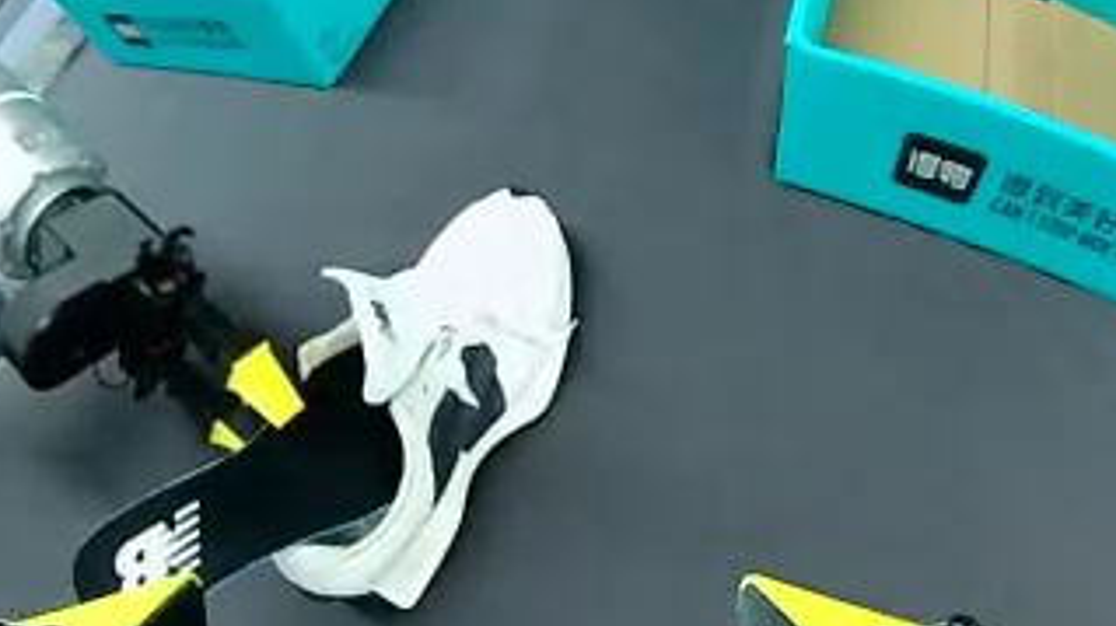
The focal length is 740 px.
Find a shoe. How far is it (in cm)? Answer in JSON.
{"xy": [463, 337], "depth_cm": 42.9}
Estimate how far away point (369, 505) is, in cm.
37.7
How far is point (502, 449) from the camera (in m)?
0.472
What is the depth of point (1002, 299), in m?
0.407
